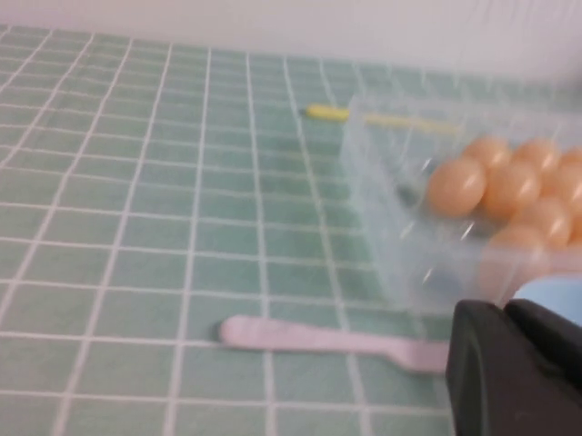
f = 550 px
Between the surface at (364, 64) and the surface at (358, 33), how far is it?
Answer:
Roughly 4.1 cm in a straight line.
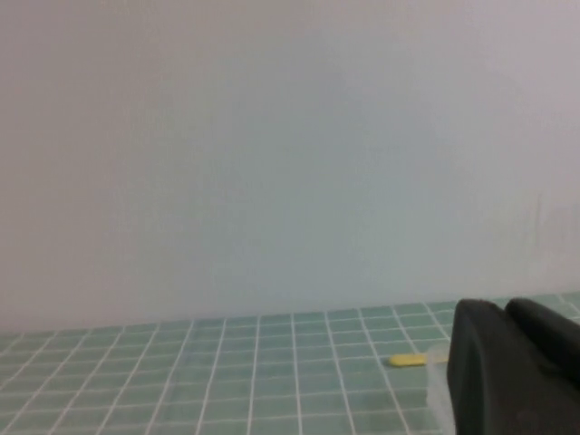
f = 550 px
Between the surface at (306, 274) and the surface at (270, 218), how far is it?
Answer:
Roughly 8.6 cm in a straight line.
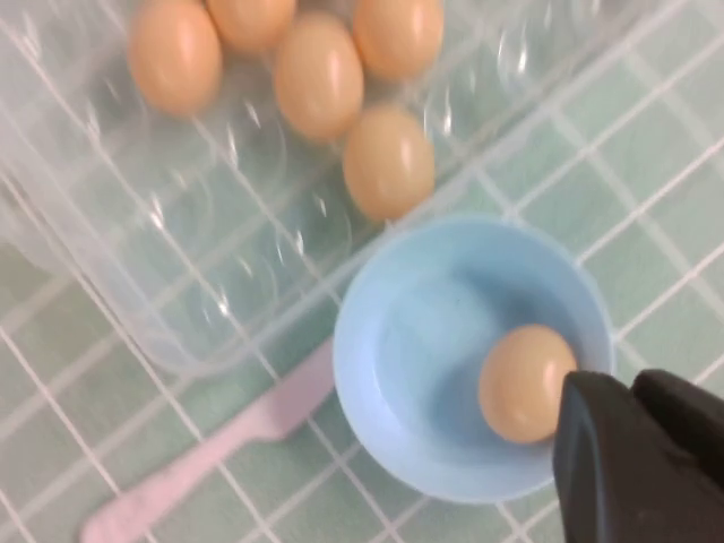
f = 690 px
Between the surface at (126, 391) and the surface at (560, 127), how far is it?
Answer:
Roughly 25.8 cm in a straight line.
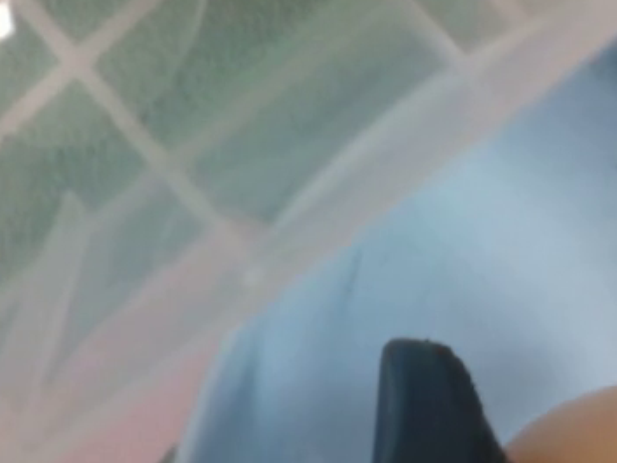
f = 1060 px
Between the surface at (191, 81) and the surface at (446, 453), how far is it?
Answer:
Roughly 6.4 cm in a straight line.
